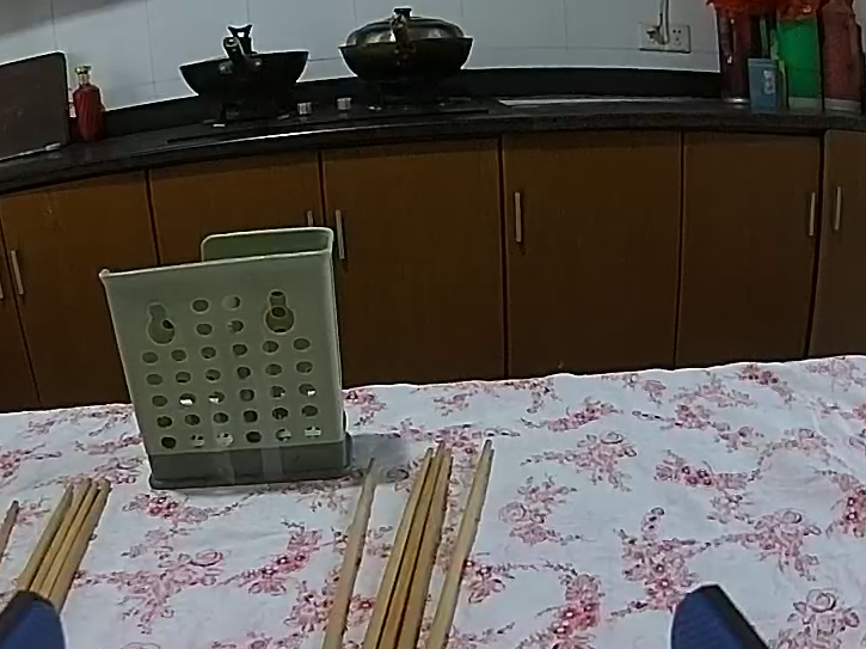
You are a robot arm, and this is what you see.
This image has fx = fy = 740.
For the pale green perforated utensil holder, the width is 13.0cm.
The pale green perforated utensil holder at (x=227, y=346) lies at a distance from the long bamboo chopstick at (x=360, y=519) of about 12.4cm.
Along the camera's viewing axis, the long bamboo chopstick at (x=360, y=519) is 40.3cm out.
